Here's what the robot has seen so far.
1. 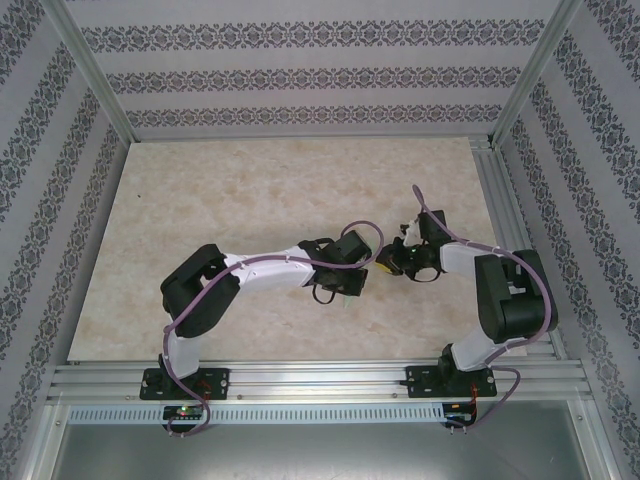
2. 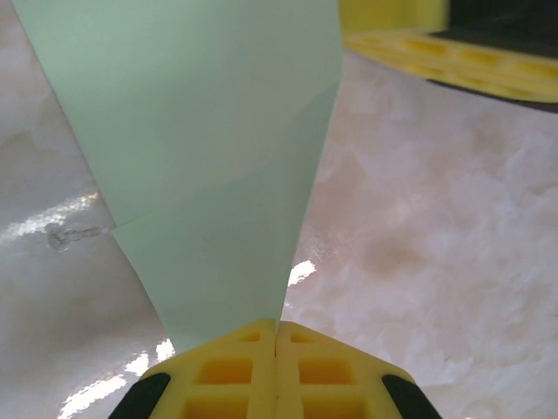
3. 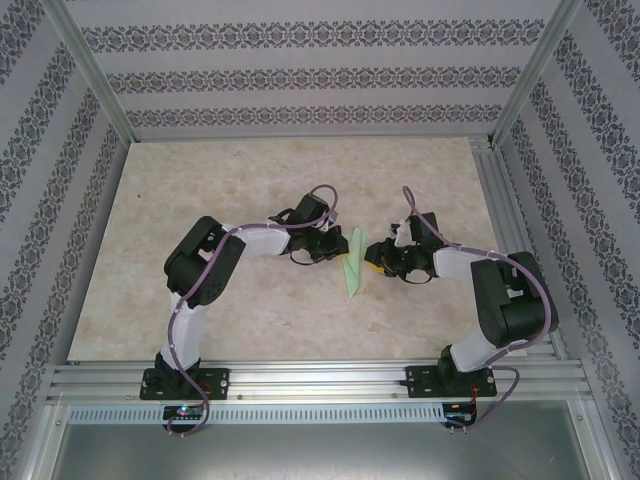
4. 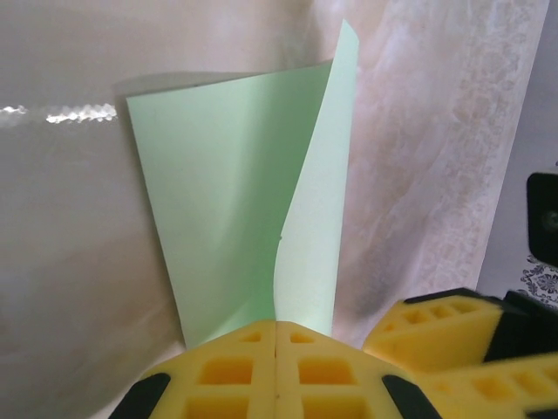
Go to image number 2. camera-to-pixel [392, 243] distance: 14.1 centimeters
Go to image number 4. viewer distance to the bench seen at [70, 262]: 6.7 centimeters
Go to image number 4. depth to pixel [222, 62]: 8.1 centimeters
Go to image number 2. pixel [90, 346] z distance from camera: 10.7 centimeters
